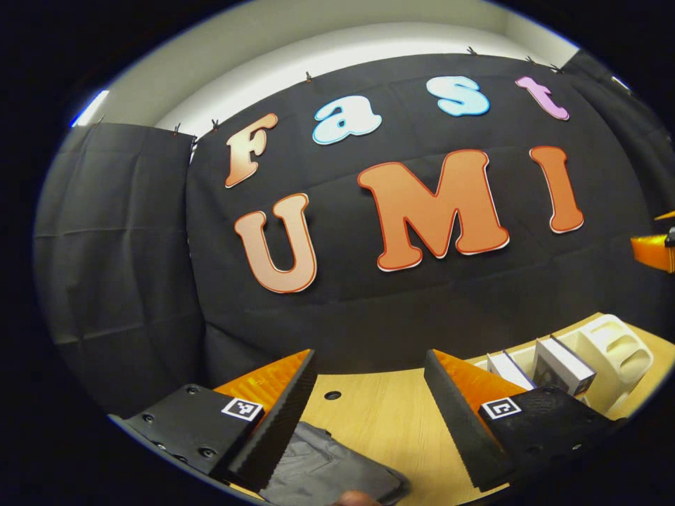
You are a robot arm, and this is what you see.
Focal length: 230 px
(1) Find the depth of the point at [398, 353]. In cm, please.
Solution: The camera is 64.2 centimetres from the point at [398, 353].
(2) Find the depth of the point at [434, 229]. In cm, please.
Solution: The camera is 55.1 centimetres from the point at [434, 229].
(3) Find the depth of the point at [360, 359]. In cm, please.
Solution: The camera is 68.7 centimetres from the point at [360, 359].
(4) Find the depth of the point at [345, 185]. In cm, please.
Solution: The camera is 63.9 centimetres from the point at [345, 185].
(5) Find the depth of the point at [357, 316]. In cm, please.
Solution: The camera is 66.3 centimetres from the point at [357, 316].
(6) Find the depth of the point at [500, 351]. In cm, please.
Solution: The camera is 53.2 centimetres from the point at [500, 351].
